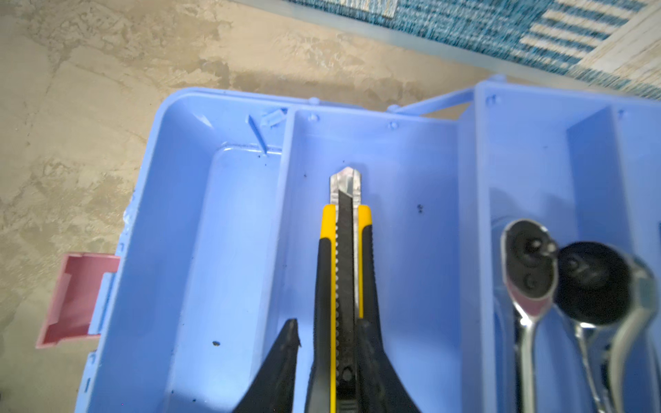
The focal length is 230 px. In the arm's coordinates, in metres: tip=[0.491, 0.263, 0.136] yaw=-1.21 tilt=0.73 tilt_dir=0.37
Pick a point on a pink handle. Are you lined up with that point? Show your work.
Pink handle: pixel (67, 320)
Going straight down, the gripper lands at: (324, 332)
Gap right in the image ≈ -0.149 m
Gap up in the image ≈ -0.001 m
Image right, in the arm's axes = (cos(yaw), sin(yaw)) = (cos(-1.21), sin(-1.21)) = (0.353, -0.936)
Image up, in the arm's axes = (-sin(yaw), cos(yaw)) = (0.936, 0.353)
Move = gap right · image right + gap up · image up = -0.149 · (0.353, -0.936) + (-0.001) · (0.936, 0.353) = (-0.054, 0.139) m
Target = tip + move = (0.491, 0.263) + (-0.054, 0.139) = (0.437, 0.402) m
Length of the move = √((-0.054)² + 0.139²) = 0.149 m
Lined up (within 0.02 m)? 0.149 ≥ 0.02, so no
